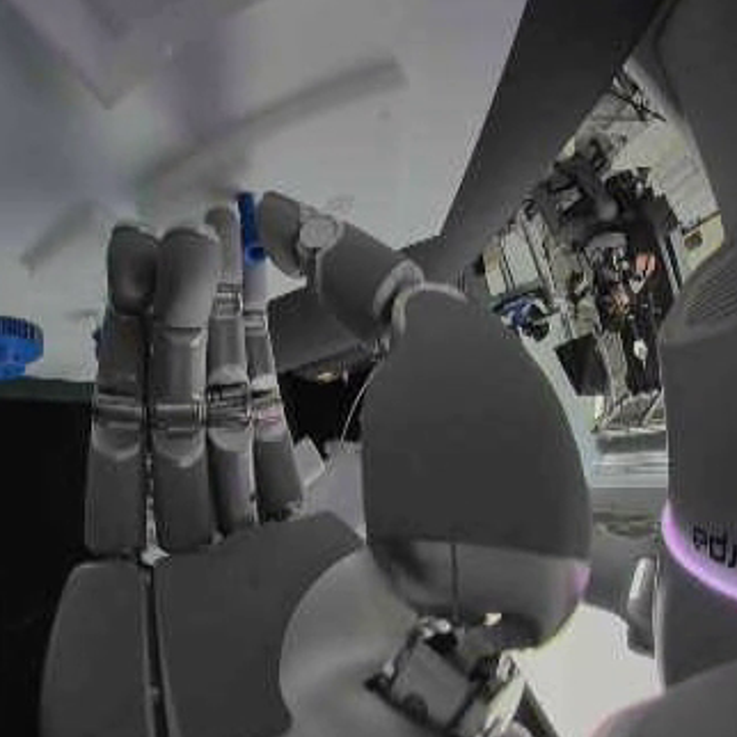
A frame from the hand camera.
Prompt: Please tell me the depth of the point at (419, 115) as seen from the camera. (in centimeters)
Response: Depth: 11.5 cm.

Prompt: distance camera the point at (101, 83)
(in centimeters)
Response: Approximately 3.7 cm.

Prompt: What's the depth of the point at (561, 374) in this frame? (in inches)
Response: Maybe 120.2 in.

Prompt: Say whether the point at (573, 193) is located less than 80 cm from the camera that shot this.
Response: no

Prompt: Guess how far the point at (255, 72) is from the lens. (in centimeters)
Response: I'd say 7.0 cm.

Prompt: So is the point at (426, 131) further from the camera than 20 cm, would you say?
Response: no

